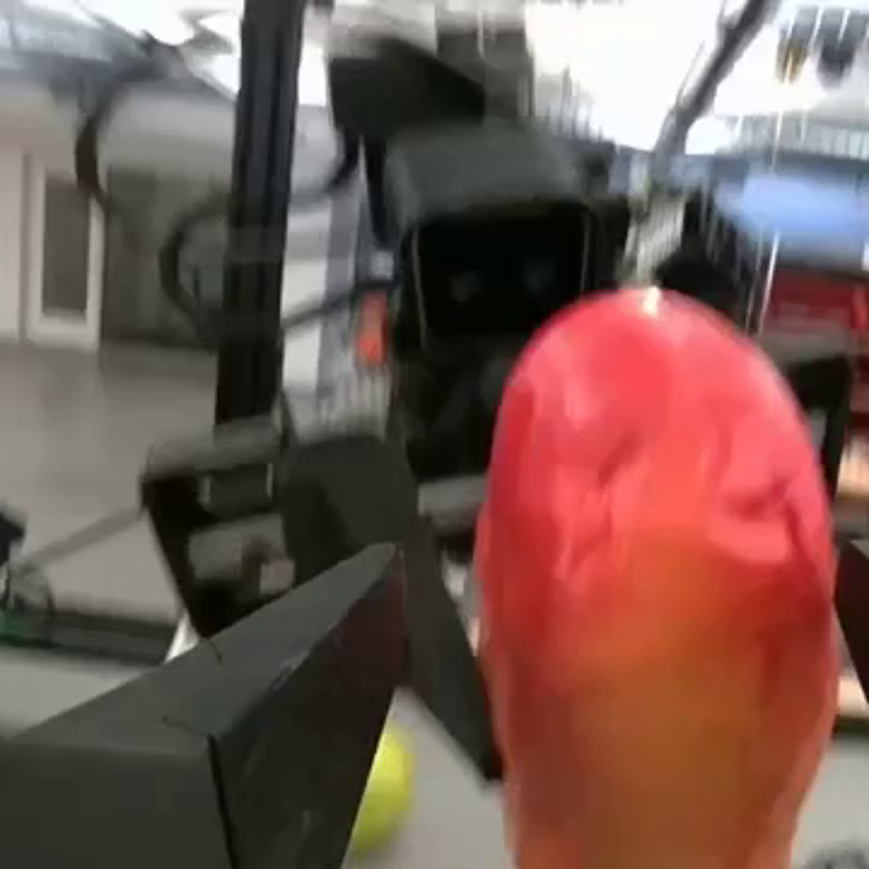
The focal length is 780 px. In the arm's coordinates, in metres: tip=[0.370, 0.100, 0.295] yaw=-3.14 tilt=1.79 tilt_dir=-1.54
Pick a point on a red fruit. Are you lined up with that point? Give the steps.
Red fruit: pixel (660, 568)
Where the gripper would land if lowered straight down: (619, 569)
Gap right in the picture ≈ 0.003 m
Gap up in the picture ≈ -0.015 m
Picture right, in the arm's axes = (cos(yaw), sin(yaw)) = (cos(-3.14), sin(-3.14)) = (-1.000, -0.002)
Picture up, in the arm's axes = (-sin(yaw), cos(yaw)) = (0.002, -1.000)
Move = gap right × picture right + gap up × picture up = 0.003 × (-1.000, -0.002) + (-0.015) × (0.002, -1.000) = (-0.003, 0.015) m
Target = tip + move = (0.370, 0.100) + (-0.003, 0.015) = (0.367, 0.115) m
Distance to move = √((-0.003)² + 0.015²) = 0.015 m
Lined up (within 0.02 m)? 0.015 < 0.02, so yes
